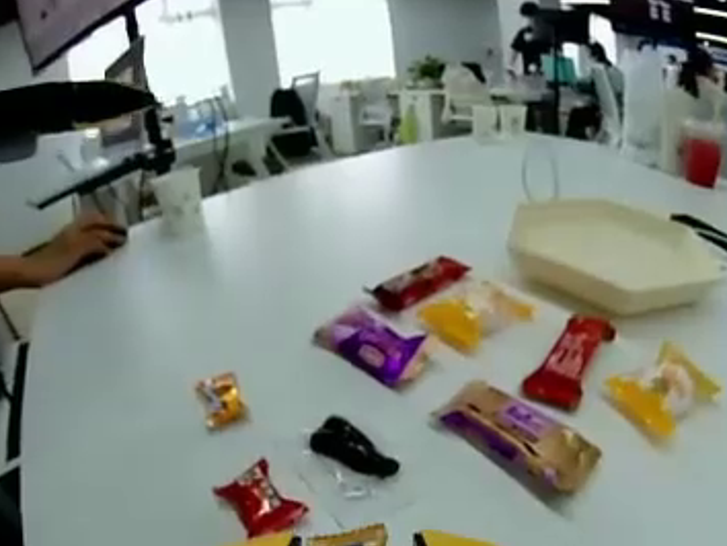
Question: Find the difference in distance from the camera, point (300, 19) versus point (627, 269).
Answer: 428.3cm

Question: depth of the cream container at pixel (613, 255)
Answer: 37.4cm

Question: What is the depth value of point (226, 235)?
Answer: 54.3cm

